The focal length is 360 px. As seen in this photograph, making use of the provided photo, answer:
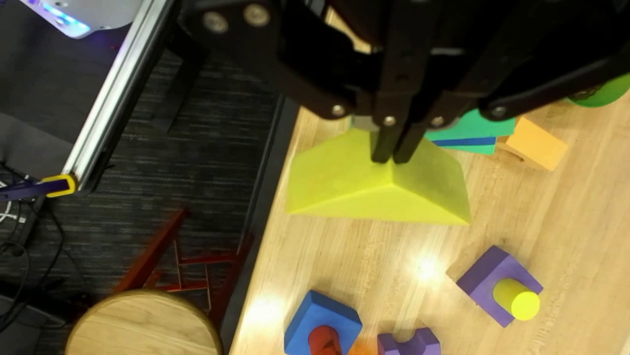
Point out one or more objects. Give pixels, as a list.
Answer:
- green bowl (607, 91)

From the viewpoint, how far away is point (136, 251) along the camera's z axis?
1.361 m
